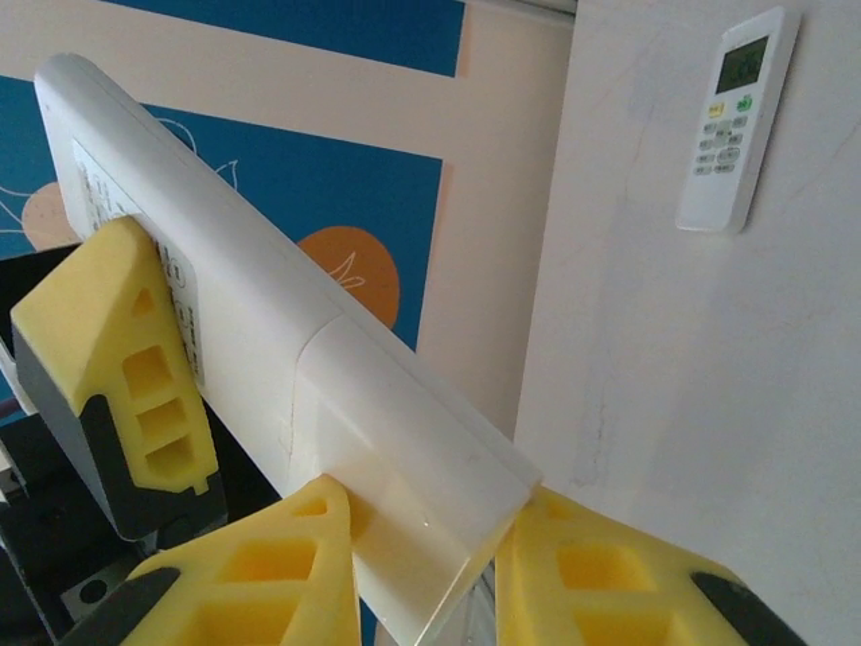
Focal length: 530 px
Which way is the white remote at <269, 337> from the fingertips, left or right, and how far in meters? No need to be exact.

0.03 left

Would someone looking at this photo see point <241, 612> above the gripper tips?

no

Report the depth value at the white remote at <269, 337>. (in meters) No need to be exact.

0.09

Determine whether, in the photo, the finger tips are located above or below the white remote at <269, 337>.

below

